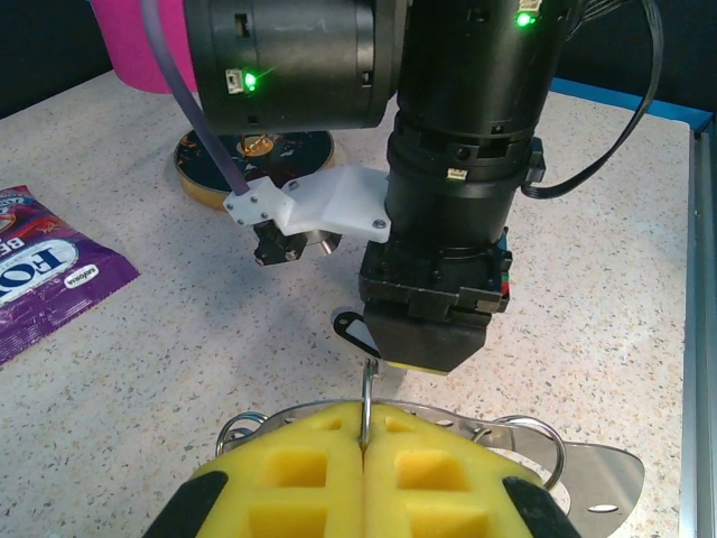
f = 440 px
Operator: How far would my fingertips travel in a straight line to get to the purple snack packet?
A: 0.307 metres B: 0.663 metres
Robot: A: 0.307 metres
